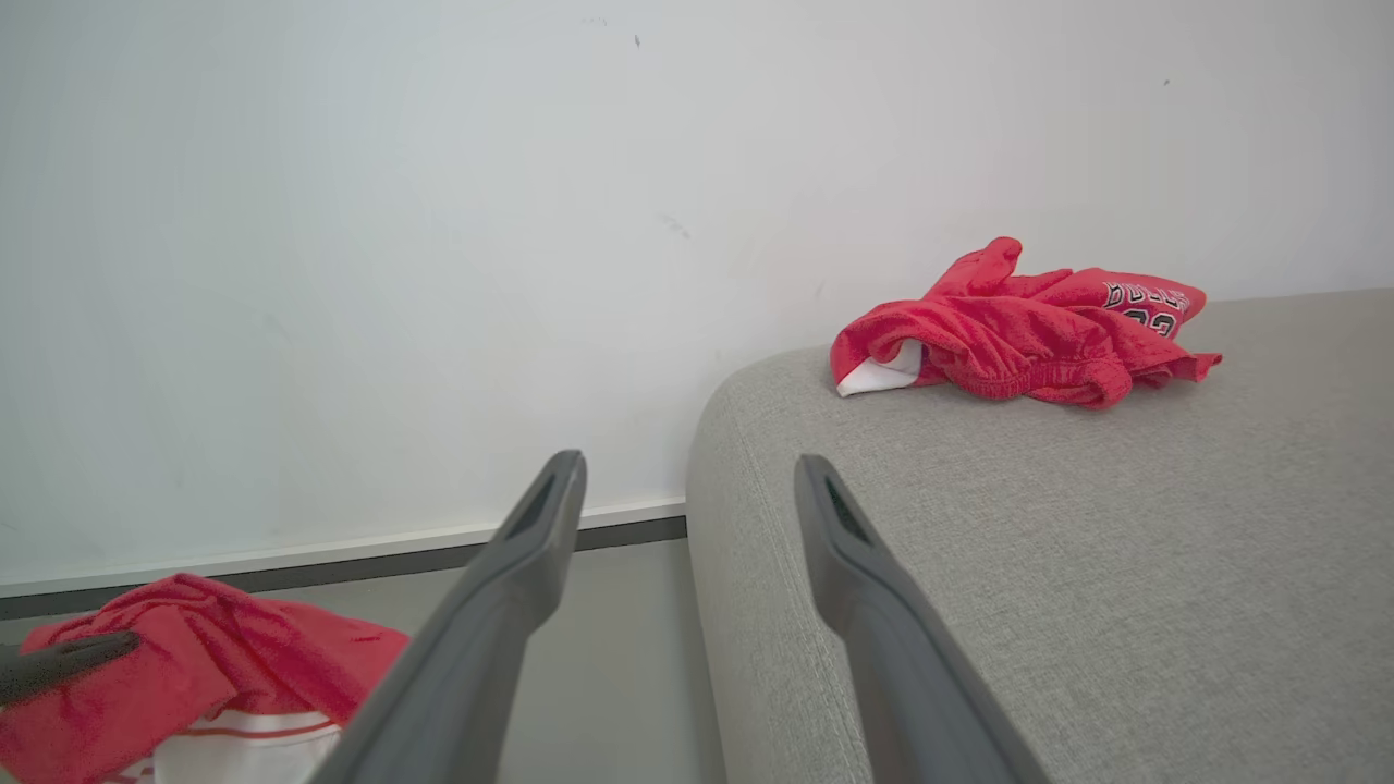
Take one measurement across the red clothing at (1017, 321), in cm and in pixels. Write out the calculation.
Physical size ≈ 19.2 cm
Edges: (867, 314), (1178, 329)
Size in the image = √((1178 - 867)² + (329 - 314)²) = 311 px
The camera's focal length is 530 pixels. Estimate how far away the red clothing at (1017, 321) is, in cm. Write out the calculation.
Distance = focal length × physical size / size in the image = 530 × 19.2 / 311 = 32.7 cm
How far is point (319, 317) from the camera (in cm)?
54.9
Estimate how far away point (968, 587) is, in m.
0.238
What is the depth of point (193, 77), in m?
0.428
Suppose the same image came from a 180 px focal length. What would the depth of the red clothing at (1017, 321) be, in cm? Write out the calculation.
Distance = focal length × physical size / size in the image = 180 × 19.2 / 311 = 11.1 cm
